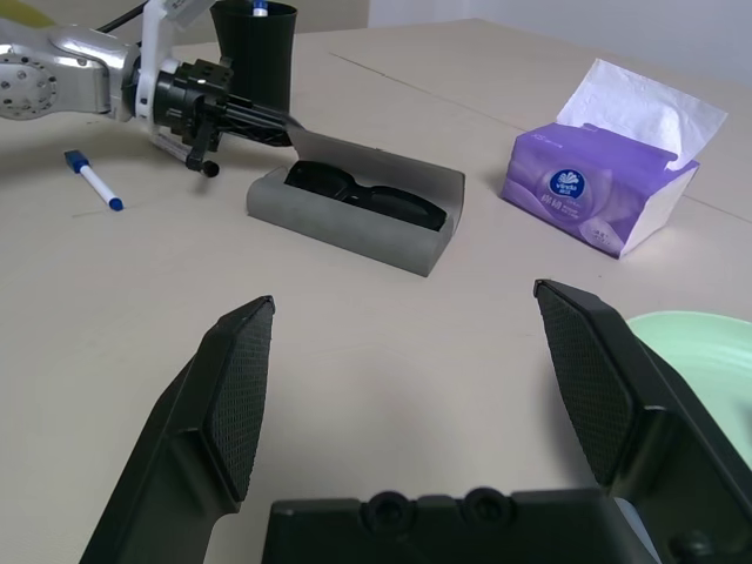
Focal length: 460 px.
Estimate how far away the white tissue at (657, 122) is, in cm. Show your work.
Physical size ≈ 11.1 cm
Edges: (577, 90), (707, 143)
Apparent size = √((707 − 577)² + (143 − 90)²) = 140 px
Depth = focal length × physical size ÷ apparent size = 460 × 11.1 ÷ 140 = 36.5 cm
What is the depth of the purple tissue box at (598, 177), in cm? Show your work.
Physical size ≈ 9.1 cm
Edges: (578, 237), (614, 133)
Apparent size = √((614 − 578)² + (237 − 133)²) = 110 px
Depth = focal length × physical size ÷ apparent size = 460 × 9.1 ÷ 110 = 38.1 cm
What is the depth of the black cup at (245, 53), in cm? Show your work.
Physical size ≈ 6.9 cm
Edges: (221, 52), (291, 57)
Apparent size = √((291 − 221)² + (57 − 52)²) = 70 px
Depth = focal length × physical size ÷ apparent size = 460 × 6.9 ÷ 70 = 45.3 cm
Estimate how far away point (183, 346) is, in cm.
26.4
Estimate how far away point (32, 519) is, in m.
0.187
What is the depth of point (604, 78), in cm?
39.2
